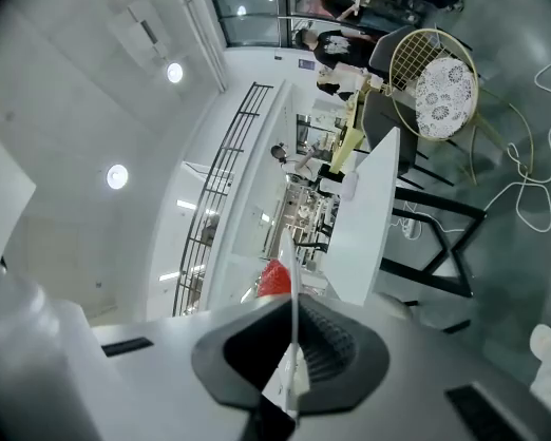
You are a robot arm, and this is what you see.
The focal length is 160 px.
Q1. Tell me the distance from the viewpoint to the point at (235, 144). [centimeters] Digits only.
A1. 436.8

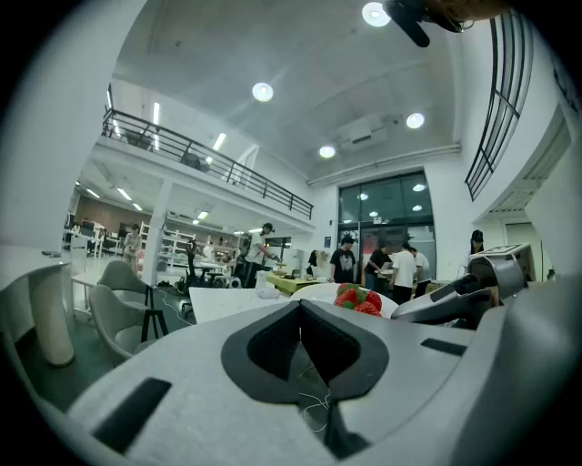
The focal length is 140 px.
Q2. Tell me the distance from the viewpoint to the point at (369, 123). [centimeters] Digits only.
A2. 340.7

